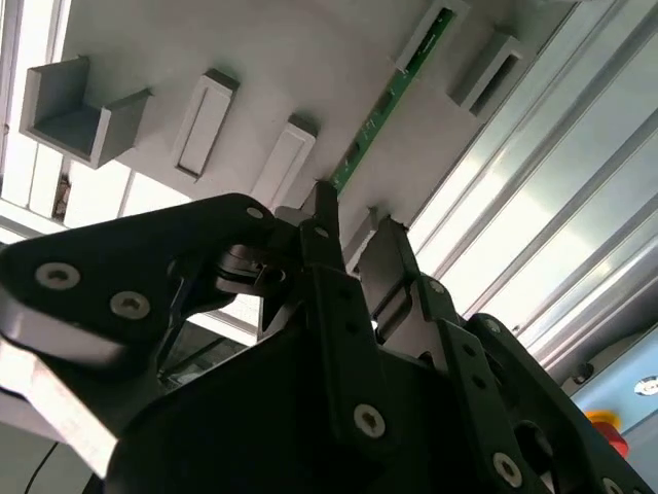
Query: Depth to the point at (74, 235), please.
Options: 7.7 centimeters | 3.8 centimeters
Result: 7.7 centimeters
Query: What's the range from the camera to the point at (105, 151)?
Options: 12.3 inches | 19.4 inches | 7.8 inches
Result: 7.8 inches
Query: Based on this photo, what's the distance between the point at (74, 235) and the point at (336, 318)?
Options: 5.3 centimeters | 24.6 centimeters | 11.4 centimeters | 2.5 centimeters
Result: 5.3 centimeters
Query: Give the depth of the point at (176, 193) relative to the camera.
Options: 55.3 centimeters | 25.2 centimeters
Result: 25.2 centimeters
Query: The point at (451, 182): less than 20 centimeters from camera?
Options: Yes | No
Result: No
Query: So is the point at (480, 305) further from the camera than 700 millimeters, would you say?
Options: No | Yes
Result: No
